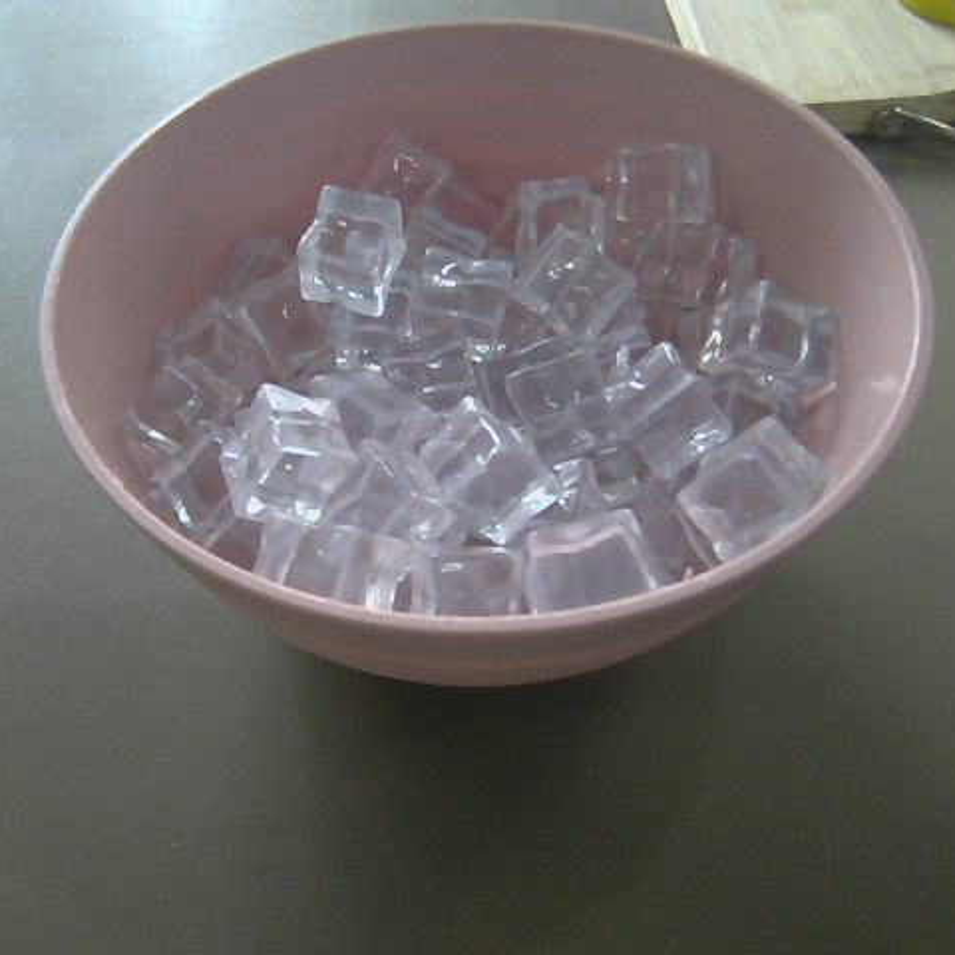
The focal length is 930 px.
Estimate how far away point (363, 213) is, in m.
0.262
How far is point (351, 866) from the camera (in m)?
0.232
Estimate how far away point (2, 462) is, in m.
0.316
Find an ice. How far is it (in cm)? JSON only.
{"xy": [761, 482], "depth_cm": 20.0}
